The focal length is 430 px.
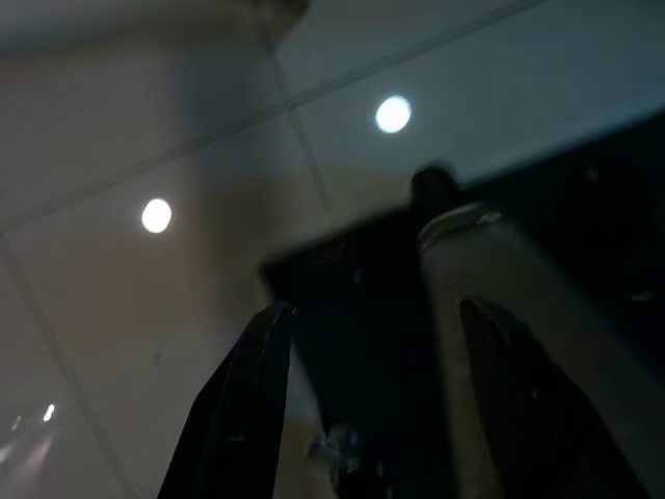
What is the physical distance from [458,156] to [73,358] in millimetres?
716

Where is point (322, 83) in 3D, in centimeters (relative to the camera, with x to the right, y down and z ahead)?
(-1.9, -23.4, 60.0)

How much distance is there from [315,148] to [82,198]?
37.3 centimetres

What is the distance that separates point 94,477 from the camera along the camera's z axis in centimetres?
78.5

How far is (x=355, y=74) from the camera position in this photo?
0.59 m

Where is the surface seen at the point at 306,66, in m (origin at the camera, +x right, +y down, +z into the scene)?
(-0.042, -0.258, 0.596)

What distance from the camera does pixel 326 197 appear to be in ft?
2.07

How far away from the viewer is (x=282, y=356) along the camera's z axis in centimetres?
9.8

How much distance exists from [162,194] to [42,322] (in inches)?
12.38

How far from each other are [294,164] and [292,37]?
0.17 m

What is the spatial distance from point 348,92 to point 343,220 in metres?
0.18

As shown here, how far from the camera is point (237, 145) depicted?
623 millimetres

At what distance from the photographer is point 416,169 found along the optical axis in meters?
0.61

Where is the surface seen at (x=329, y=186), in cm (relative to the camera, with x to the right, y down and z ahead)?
(-0.9, -9.2, 62.9)

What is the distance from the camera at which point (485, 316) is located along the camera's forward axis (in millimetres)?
98

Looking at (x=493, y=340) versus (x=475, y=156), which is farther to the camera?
(x=475, y=156)

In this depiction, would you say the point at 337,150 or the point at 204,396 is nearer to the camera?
the point at 204,396

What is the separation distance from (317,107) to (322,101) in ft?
0.04

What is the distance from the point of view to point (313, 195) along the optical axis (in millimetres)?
632

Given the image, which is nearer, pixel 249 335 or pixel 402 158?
pixel 249 335

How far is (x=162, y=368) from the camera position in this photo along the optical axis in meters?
0.72
